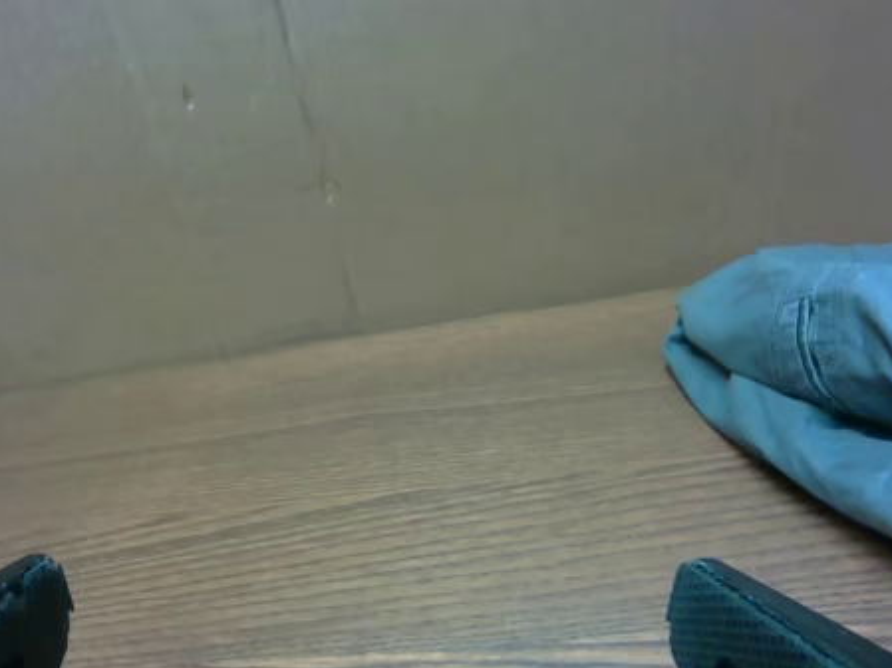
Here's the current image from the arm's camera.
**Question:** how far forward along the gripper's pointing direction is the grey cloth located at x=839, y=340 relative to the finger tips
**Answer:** 8.7 in.

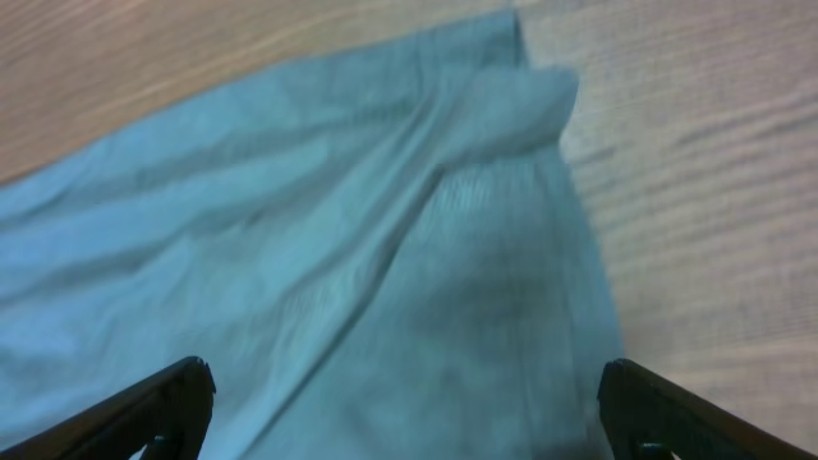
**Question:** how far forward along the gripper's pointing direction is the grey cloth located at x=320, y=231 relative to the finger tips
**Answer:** 6.4 in.

